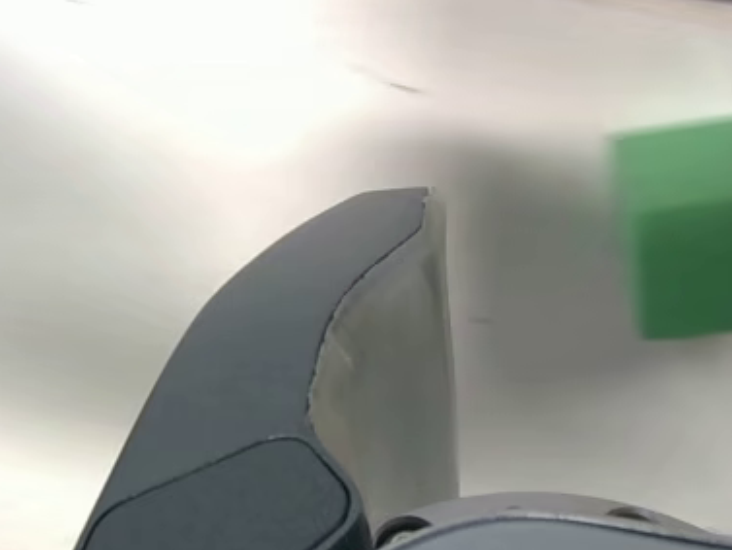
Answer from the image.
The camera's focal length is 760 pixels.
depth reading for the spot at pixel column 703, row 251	174 millimetres
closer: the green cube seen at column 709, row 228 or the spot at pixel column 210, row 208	the green cube seen at column 709, row 228
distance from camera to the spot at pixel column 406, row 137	206 millimetres
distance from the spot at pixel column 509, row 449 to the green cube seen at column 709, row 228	130 millimetres
